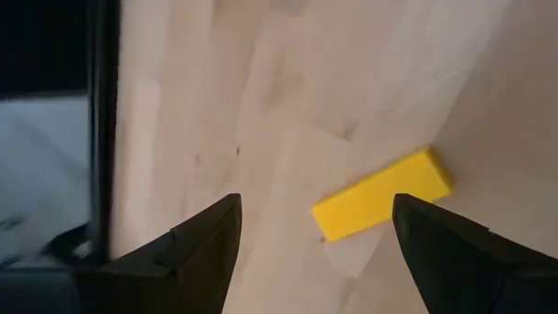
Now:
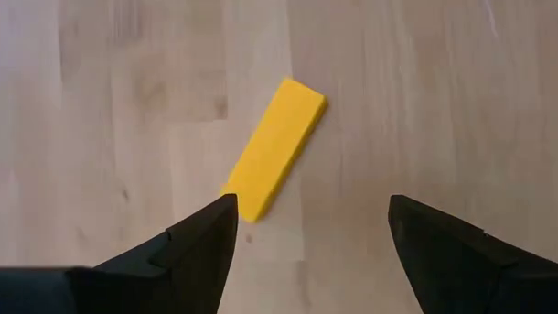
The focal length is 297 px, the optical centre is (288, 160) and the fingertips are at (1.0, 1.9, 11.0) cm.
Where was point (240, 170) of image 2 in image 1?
[334, 204]
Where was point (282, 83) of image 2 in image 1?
[414, 155]
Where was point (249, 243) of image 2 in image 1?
[321, 244]
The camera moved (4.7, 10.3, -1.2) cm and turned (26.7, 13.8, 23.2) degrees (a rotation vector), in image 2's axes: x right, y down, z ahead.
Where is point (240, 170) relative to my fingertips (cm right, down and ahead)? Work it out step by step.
In image 1: (334, 204)
Lens distortion: small
Without the rotation = (334, 204) rotated by (-26.7, -13.8, -23.2) degrees = (312, 350)
Shift in y = 350 - 170 = 180 px
Pixels from centre = 350 - 160 = 190 px
Depth = (focal length * move down - pixels from centre * move ahead) / shift = (297 * 10.3 - 190 * (-1.2)) / 180 = (3059.1 - (-228)) / 180 = 3287.1 / 180 = 18.3 cm
Right of the camera = (x - centre x) * depth / focal length = (240 - 288) * 18.3 / 297 = -3.0 cm
Down from the camera = (y - centre y) * depth / focal length = (170 - 160) * 18.3 / 297 = 0.6 cm
Offset = (right, down, depth) - fingertips = (-3.0, 0.6, 18.3) - (1.0, 1.9, 11.0) = (-4.0, -1.3, 7.3) cm
Between the fingers? no
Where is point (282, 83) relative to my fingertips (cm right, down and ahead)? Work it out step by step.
In image 1: (414, 155)
Lens distortion: small
Without the rotation = (414, 155) rotated by (-26.7, -13.8, -23.2) degrees = (358, 257)
Shift in y = 257 - 83 = 174 px
Pixels from centre = 257 - 160 = 97 px
Depth = (focal length * move down - pixels from centre * move ahead) / shift = (297 * 10.3 - 97 * (-1.2)) / 174 = (3059.1 - (-116.4)) / 174 = 3175.5 / 174 = 18.2 cm
Right of the camera = (x - centre x) * depth / focal length = (282 - 288) * 18.2 / 297 = -0.4 cm
Down from the camera = (y - centre y) * depth / focal length = (83 - 160) * 18.2 / 297 = -4.7 cm
Offset = (right, down, depth) - fingertips = (-0.4, -4.7, 18.2) - (1.0, 1.9, 11.0) = (-1.4, -6.6, 7.2) cm
Between the fingers? no
